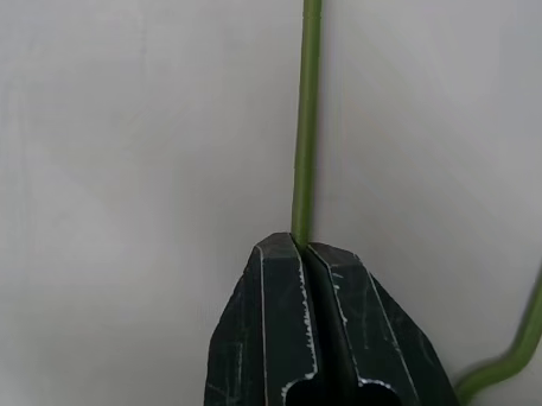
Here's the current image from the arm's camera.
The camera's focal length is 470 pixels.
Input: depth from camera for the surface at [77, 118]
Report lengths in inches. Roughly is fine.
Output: About 4 in.
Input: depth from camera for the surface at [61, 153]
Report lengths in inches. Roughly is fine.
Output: About 4 in.
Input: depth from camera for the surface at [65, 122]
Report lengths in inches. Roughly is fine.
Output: About 4 in.
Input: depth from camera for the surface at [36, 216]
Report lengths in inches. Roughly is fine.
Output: About 4 in.
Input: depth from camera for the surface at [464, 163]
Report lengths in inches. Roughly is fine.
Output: About 4 in.
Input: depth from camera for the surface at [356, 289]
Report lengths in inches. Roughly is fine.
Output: About 3 in.
